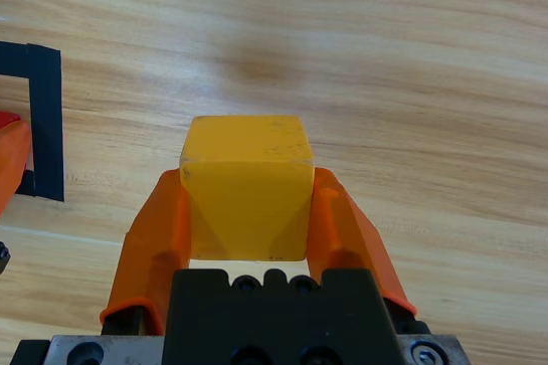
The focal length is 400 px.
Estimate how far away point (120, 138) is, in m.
0.248
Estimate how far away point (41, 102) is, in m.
0.241
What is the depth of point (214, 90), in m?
0.233
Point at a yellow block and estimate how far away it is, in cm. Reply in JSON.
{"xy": [246, 165], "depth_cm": 12.1}
